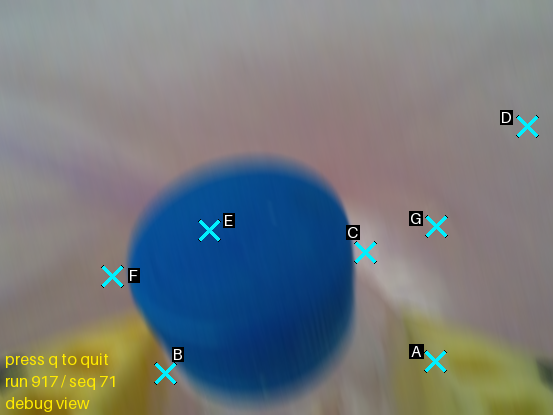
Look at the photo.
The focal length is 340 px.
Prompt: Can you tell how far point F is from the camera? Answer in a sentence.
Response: The distance between the camera and point F comes out to 18.4 centimetres.

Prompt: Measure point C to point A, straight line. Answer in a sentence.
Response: Point C and point A are 22.2 centimetres apart.

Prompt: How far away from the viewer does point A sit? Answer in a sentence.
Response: Looking through the camera, point A is about 6.5 centimetres away.

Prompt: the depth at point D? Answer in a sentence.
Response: In this image, the depth of point D is roughly 11.0 centimetres.

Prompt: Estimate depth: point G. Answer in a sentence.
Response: From where the picture was taken, point G is about 21.5 centimetres away.

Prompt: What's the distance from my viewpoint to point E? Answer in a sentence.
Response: The image puts point E at a depth of 6.6 centimetres.

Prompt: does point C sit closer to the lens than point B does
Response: no

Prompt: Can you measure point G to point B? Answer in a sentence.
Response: Point B lies at a distance from point G of about 18.7 centimetres.

